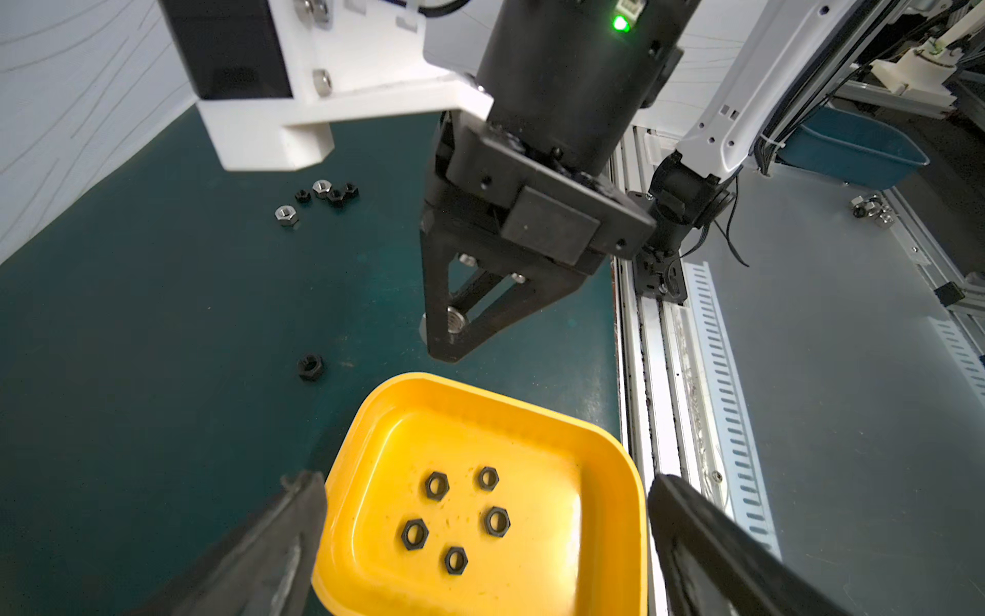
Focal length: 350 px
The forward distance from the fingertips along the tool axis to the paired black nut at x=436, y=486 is 148 millimetres.
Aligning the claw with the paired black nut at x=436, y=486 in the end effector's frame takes 47 millimetres to the left and 200 millimetres down.
